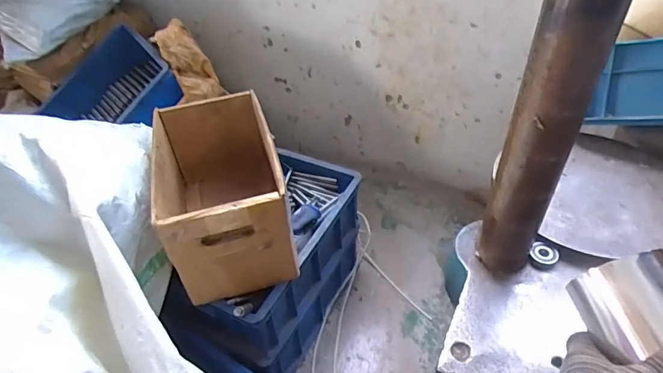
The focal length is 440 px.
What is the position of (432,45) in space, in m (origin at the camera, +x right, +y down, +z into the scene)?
(0.245, -0.343, 1.071)

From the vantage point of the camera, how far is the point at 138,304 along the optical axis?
50.7 centimetres

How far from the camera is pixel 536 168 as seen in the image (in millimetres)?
464

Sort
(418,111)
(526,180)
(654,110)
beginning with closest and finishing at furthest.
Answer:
(526,180), (654,110), (418,111)

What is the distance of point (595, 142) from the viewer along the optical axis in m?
0.724

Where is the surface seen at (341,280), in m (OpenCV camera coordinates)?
(0.023, 0.220, 1.027)

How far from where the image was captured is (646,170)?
0.664 metres

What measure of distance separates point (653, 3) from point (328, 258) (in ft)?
2.370

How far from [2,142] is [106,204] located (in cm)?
15.4

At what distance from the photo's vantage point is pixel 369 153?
1.399 m

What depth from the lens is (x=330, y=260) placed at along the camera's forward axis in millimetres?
939

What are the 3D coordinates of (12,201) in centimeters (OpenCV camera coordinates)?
(-41.6, 1.9, 57.4)

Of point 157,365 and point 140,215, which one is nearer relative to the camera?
point 157,365

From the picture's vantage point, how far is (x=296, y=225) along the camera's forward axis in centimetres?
86.5

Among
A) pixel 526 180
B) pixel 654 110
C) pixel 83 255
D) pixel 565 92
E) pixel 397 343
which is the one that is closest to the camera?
pixel 565 92

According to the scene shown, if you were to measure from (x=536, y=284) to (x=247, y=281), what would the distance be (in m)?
0.435

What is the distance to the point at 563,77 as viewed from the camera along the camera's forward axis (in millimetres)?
388

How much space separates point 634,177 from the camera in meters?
0.655

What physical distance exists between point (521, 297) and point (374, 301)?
1.770ft

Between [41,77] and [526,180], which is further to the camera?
[41,77]

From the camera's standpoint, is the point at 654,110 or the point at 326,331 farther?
the point at 326,331

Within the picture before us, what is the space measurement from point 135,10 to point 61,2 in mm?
239

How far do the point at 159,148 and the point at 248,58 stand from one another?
663 mm
